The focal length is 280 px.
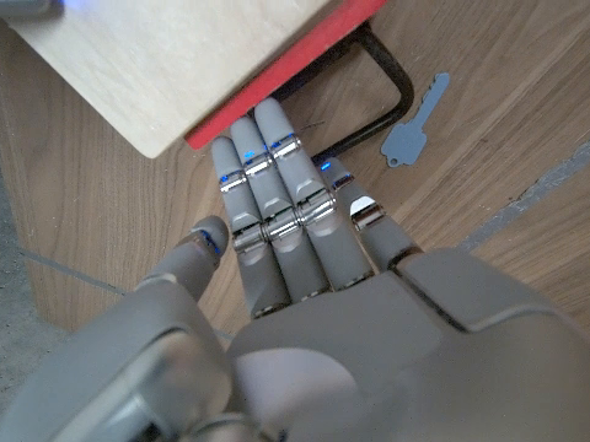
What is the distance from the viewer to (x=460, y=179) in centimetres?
24.1

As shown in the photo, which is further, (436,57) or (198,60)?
(436,57)

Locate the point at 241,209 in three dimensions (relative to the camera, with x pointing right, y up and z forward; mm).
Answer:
(-24, 5, 125)

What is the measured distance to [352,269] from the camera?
0.100m

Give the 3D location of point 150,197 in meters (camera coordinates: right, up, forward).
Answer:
(-0.164, 0.025, 0.324)

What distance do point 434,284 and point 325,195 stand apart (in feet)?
0.187

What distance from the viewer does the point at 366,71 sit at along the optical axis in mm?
207

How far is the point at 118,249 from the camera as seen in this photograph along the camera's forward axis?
396 millimetres

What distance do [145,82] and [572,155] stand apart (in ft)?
0.986

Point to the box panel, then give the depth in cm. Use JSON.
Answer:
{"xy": [167, 62], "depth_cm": 12.1}

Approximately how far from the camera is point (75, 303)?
0.512 m

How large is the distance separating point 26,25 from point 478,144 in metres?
0.279

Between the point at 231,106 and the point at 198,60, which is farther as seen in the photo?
the point at 231,106

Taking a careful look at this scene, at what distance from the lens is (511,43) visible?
180 mm

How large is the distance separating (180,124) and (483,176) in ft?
0.793

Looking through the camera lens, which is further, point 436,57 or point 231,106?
point 436,57

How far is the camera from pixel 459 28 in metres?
0.181

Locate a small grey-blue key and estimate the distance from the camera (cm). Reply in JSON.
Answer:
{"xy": [414, 123], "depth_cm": 22.0}

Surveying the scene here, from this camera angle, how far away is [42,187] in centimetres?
34.8
